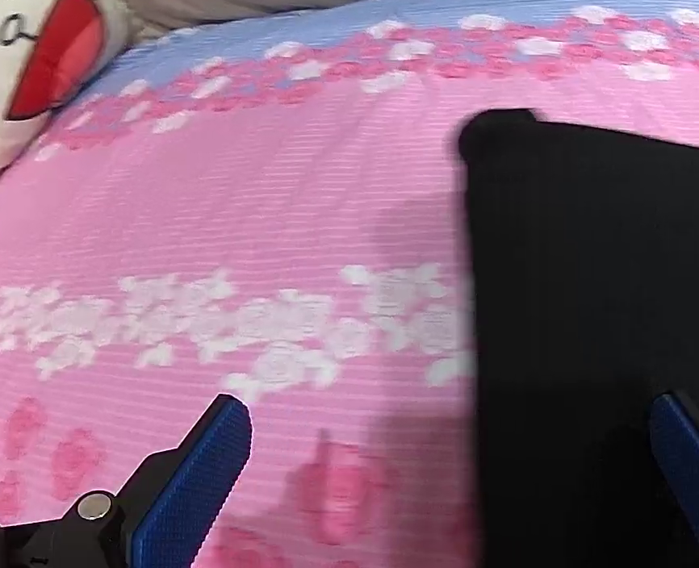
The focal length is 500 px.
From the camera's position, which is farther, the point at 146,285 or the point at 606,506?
the point at 146,285

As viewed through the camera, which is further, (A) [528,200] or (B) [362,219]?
(B) [362,219]

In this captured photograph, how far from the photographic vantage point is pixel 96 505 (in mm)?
75

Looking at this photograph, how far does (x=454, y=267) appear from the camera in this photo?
0.715 ft

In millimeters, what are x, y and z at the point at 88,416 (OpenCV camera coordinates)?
(-135, 67, 223)

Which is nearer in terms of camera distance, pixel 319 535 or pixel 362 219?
pixel 319 535

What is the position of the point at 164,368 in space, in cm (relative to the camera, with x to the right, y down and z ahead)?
(-9.1, 4.1, 22.9)

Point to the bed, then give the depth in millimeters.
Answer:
[288, 219], 273 millimeters

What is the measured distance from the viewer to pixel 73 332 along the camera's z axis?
0.266 meters

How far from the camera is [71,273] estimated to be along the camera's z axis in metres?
0.305

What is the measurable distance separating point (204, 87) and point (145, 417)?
1.112 feet

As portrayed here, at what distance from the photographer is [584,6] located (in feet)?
1.197

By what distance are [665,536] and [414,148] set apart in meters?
0.242

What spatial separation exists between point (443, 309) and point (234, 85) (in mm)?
324

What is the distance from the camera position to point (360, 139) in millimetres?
305

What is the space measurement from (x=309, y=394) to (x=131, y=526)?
0.128 m

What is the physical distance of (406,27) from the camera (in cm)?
40.9

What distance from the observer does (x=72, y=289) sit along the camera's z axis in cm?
29.3
